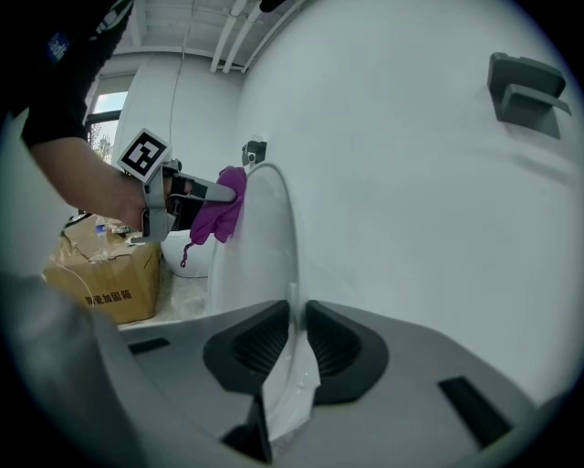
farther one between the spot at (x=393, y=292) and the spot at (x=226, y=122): spot at (x=226, y=122)
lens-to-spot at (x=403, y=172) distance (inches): 9.5
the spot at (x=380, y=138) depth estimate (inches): 10.7
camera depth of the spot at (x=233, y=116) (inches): 55.0
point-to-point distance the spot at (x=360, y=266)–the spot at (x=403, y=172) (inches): 10.0
